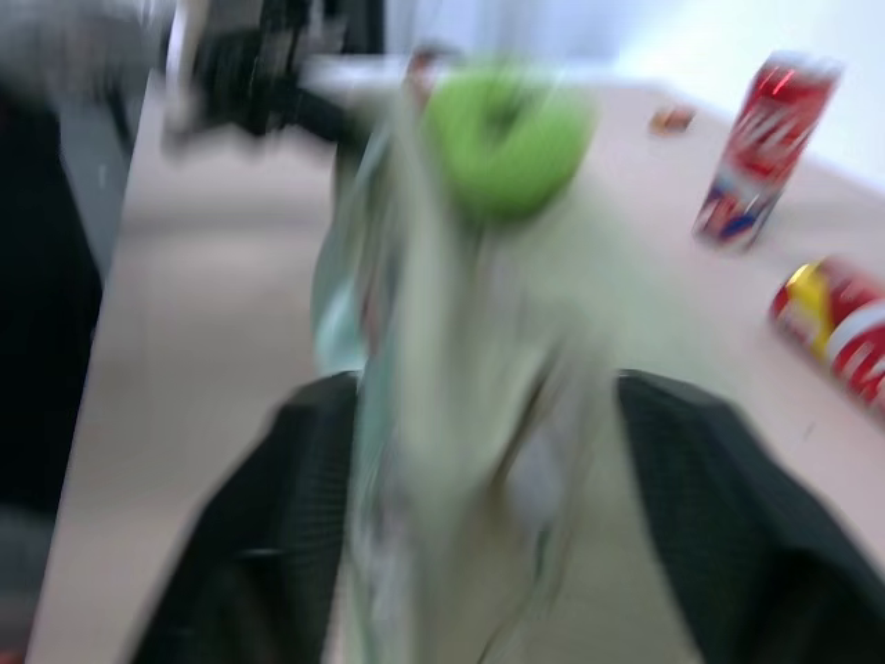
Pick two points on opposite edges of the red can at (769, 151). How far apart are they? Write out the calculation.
Physical size ~ 5.4 cm
Edge pixels: (732, 132), (795, 164)
Apparent size = sqrt((795 - 732)**2 + (164 - 132)**2) = 71 px
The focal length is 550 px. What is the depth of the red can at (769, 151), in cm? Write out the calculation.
Distance = focal length * physical size / apparent size = 550 * 5.4 / 71 = 41.8 cm
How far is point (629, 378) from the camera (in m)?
0.10
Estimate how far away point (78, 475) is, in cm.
24.6
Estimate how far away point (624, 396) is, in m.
0.10
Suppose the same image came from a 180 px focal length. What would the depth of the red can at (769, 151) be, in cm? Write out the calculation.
Distance = focal length * physical size / apparent size = 180 * 5.4 / 71 = 13.7 cm
